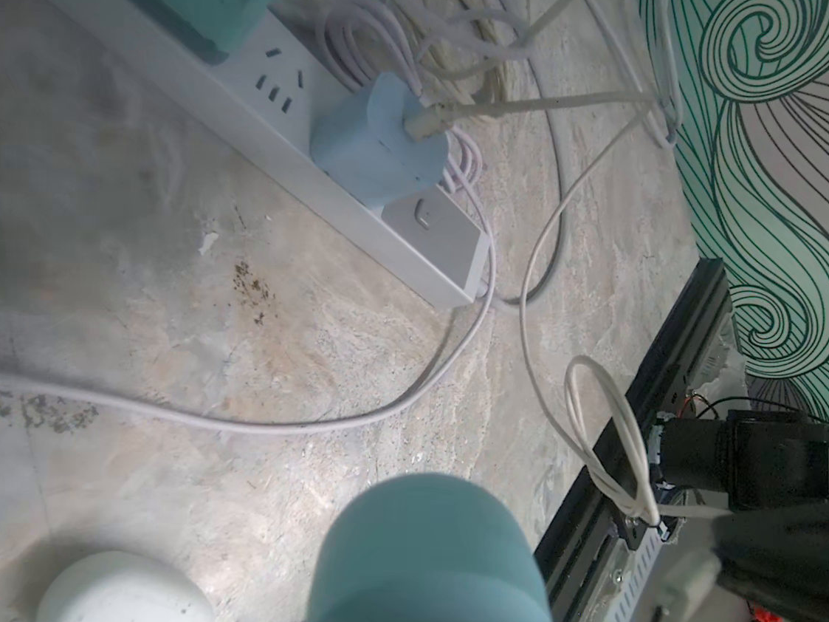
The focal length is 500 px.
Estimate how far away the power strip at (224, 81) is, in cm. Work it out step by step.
Actual span ≈ 5.1 cm
Edges: (196, 118), (275, 17)
Span in pixels = √((275 - 196)² + (118 - 17)²) = 128 px
Distance from the camera = focal length × actual span / span in pixels = 500 × 5.1 / 128 = 19.9 cm
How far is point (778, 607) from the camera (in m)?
0.107
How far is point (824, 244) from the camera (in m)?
0.583
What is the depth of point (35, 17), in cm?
18.1
